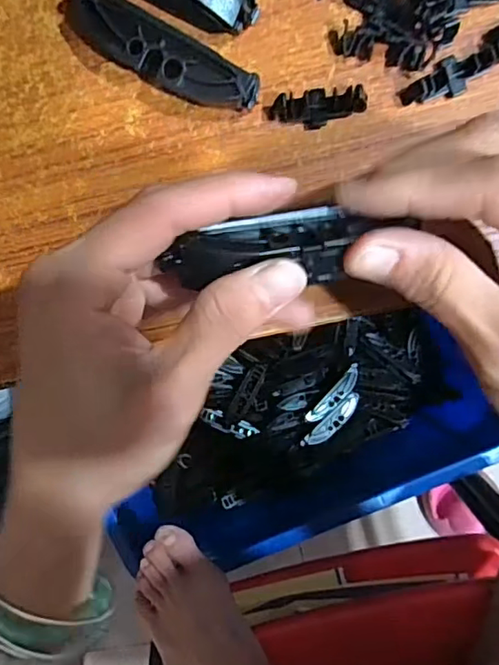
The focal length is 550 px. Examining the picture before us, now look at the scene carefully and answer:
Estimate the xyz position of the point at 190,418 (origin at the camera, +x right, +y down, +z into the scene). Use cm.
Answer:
(-1.8, 2.4, 15.4)

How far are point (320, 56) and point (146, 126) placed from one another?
0.234 feet

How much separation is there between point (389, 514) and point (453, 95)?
2.431 ft

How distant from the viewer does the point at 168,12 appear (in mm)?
223

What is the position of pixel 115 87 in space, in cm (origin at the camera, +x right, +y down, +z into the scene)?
(-5.6, -9.8, 22.4)

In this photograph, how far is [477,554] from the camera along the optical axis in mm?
532

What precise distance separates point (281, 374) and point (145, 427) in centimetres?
48.4

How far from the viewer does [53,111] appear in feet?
0.734

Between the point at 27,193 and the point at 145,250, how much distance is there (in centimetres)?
10.1

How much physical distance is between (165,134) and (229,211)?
0.274 feet

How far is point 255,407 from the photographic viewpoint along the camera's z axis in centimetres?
63.7

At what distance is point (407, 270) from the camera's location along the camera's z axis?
168 millimetres

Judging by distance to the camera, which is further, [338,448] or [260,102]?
[338,448]

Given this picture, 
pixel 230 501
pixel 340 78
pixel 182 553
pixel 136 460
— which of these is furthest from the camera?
pixel 230 501

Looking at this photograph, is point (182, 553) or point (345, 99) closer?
point (345, 99)

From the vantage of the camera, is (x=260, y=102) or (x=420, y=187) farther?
(x=260, y=102)

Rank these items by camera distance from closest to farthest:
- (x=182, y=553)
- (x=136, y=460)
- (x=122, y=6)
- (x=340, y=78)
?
(x=136, y=460) → (x=122, y=6) → (x=340, y=78) → (x=182, y=553)

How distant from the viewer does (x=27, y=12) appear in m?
0.221

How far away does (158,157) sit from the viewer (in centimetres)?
22.7

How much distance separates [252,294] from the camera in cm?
16.1

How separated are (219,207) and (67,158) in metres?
0.100

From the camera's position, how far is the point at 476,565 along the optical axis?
0.530 metres

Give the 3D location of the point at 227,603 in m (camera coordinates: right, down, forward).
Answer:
(-0.019, 0.215, 0.425)
